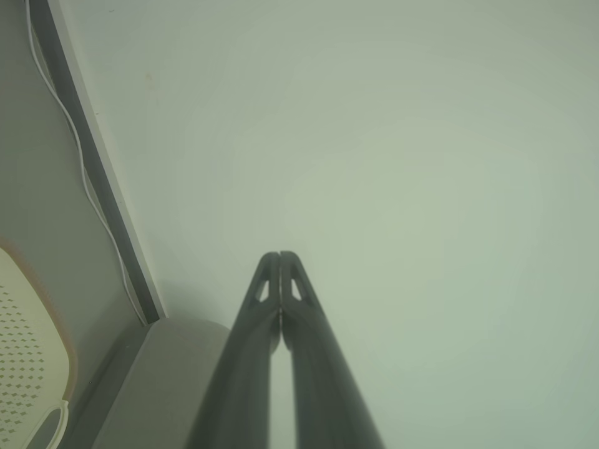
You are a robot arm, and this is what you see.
Q1. Is point (x=313, y=247) farther from the camera than point (x=469, y=378)?
A1. No

Q2. Find the distance between point (x=116, y=294) and the camera. Tell me briefly.
A2. Close to 0.787 m.

Q3. Range to point (x=183, y=24)? Tell me briefly.
A3. Approximately 0.573 m.

Q4. In this image, which is closer: point (x=158, y=373) or point (x=177, y=315)? Answer in a sentence.
A4. Point (x=158, y=373) is closer.

Q5. In this picture, how far from the camera is point (x=342, y=187)? Answer in a sentence.
A5. Point (x=342, y=187) sits about 0.723 m away.

